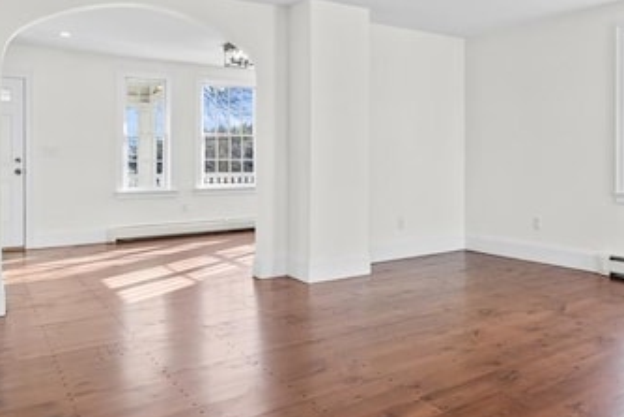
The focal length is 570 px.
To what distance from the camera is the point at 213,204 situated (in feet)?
30.1

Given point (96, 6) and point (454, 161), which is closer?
point (96, 6)

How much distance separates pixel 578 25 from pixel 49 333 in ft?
17.3

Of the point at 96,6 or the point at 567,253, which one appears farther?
the point at 567,253

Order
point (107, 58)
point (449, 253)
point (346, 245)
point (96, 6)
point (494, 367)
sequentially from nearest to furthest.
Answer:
1. point (494, 367)
2. point (96, 6)
3. point (346, 245)
4. point (449, 253)
5. point (107, 58)

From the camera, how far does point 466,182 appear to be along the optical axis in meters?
6.90

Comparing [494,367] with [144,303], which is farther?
[144,303]

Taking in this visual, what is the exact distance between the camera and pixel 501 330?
3787 mm

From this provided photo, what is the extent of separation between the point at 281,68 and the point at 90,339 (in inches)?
116

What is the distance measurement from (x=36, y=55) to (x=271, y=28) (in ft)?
12.5

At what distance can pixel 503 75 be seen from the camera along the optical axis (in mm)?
6226

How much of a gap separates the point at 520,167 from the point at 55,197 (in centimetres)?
595

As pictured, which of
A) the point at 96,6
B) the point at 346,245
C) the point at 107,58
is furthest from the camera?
the point at 107,58

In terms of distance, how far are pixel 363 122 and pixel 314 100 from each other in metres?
0.57

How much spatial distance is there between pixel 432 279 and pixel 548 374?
7.94 ft

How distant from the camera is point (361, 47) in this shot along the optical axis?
5551 mm

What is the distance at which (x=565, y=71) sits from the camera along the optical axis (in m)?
5.52

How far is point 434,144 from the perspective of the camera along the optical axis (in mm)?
6677

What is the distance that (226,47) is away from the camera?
272 inches

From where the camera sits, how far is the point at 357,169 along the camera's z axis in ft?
18.6

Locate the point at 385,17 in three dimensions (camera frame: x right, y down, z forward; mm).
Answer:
(791, -2027, 5847)

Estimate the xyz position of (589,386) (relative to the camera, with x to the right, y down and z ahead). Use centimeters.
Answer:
(141, 90, 281)

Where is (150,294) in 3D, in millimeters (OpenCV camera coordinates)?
(-1342, 711, 5218)
